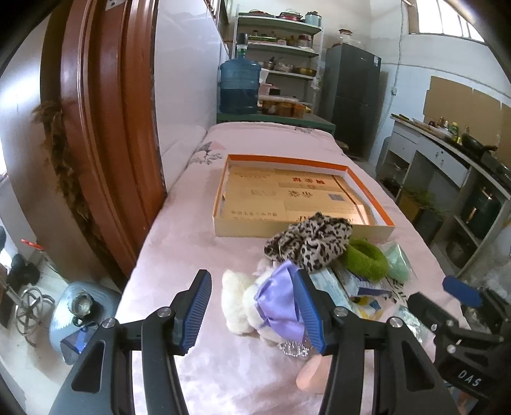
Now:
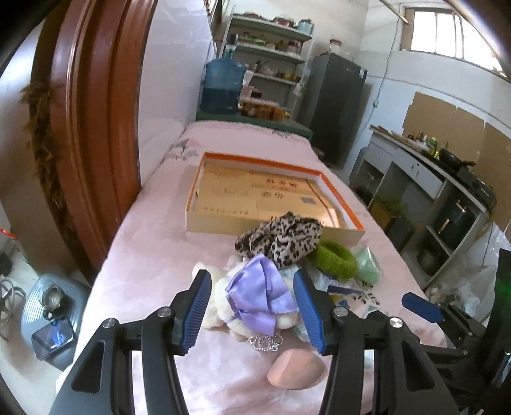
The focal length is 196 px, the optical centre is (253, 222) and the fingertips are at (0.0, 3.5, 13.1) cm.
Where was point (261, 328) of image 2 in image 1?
[290, 335]
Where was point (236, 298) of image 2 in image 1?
[265, 307]
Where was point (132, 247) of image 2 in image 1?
[161, 255]
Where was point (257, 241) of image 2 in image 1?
[286, 244]
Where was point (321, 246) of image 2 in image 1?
[351, 247]
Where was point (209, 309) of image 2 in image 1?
[238, 315]
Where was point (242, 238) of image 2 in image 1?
[271, 241]
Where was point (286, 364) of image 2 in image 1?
[316, 369]
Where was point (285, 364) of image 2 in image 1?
[315, 369]
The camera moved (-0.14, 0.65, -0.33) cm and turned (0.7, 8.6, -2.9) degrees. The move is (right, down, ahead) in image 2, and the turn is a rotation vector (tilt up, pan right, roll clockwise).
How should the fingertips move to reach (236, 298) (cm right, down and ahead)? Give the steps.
Match in image 1: (265, 307)
Lens distortion: too large to triangulate
Depth by eye ≈ 12.8 cm
Right of the camera ≈ -1.1 cm
Down from the camera ≈ 5.2 cm
From the fingertips = (right, down, depth) − fingertips = (-1.1, 5.2, 12.8) − (0.0, 3.5, 13.1) = (-1.1, 1.7, -0.3) cm
Would closing now pinch that exact spot? maybe
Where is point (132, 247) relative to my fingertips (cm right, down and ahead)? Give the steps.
Match in image 1: (161, 255)
Lens distortion: too large to triangulate
Depth by eye ≈ 21.8 cm
Right of the camera ≈ -15.6 cm
Down from the camera ≈ 3.2 cm
From the fingertips = (right, down, depth) − fingertips = (-15.6, 3.2, 21.8) − (0.0, 3.5, 13.1) = (-15.6, -0.3, 8.7) cm
Would closing now pinch that exact spot? no
